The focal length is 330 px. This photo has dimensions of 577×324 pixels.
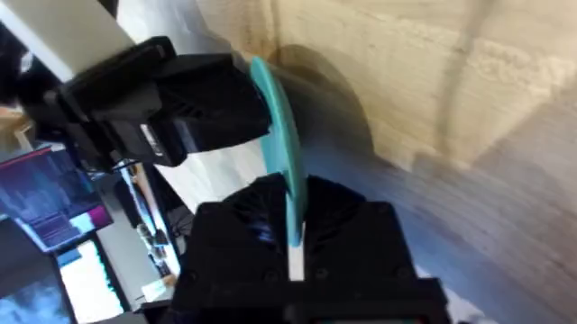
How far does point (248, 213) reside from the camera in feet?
0.544

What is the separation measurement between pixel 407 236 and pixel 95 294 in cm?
312.0

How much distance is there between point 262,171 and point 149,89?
4.54 inches

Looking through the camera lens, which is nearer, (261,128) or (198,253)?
(198,253)

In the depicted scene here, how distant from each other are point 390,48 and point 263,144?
4.70 inches

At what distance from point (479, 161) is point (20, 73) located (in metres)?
0.314

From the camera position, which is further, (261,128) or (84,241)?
(84,241)

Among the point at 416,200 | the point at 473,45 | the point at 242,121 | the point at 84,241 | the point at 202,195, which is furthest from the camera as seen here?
the point at 84,241

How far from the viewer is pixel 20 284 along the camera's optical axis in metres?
2.424

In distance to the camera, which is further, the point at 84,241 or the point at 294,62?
the point at 84,241

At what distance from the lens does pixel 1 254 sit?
246.2 cm

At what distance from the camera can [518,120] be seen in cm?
11.1

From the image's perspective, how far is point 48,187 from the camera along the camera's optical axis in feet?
5.066

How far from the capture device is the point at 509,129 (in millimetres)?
114

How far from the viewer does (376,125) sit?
162 millimetres

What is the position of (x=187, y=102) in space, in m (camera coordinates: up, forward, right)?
(0.034, 0.203, -0.064)

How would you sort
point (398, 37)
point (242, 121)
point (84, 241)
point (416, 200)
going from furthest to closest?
point (84, 241) → point (242, 121) → point (416, 200) → point (398, 37)

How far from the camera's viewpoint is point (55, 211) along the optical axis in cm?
162.2

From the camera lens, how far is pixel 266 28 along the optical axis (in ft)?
0.659

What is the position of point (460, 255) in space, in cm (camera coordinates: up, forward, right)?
(-4.6, 15.3, 7.8)

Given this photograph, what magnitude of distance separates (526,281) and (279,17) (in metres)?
0.173

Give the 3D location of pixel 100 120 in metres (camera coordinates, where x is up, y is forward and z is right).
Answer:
(0.023, 0.202, -0.118)

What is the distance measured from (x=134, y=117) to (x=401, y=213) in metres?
0.157
